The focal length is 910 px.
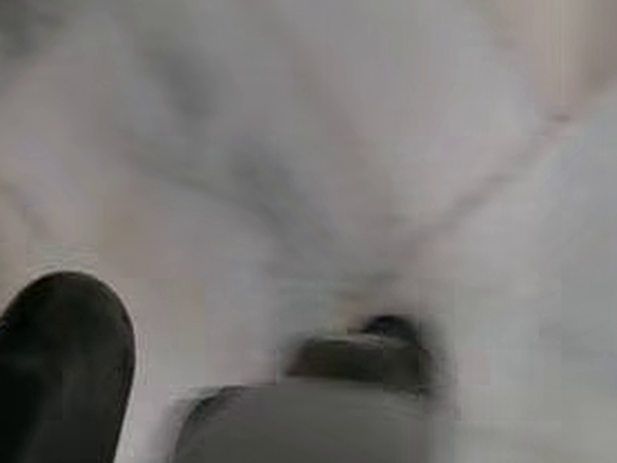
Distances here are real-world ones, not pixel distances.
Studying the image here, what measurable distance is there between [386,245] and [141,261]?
17.1cm

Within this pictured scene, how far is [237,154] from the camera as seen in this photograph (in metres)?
0.621

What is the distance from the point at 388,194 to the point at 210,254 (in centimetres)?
12.9

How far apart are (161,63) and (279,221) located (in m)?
0.138

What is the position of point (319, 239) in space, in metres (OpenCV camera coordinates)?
(0.007, 0.005, 0.616)

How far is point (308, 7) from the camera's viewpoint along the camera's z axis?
61.7 cm

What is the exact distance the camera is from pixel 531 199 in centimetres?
60.3

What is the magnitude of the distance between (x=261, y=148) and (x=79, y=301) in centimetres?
52.8

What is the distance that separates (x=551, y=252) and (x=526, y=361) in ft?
0.243

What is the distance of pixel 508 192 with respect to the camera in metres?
0.604

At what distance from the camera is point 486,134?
0.606m

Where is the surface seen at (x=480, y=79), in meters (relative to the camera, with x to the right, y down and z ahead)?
(0.114, -0.102, 0.606)

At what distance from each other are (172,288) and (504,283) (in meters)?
0.226

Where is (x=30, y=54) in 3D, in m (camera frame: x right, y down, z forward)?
(-0.199, -0.126, 0.635)

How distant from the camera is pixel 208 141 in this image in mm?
623

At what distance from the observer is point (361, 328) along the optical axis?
61.2cm

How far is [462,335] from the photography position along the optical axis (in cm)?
60.6

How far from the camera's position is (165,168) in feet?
2.054
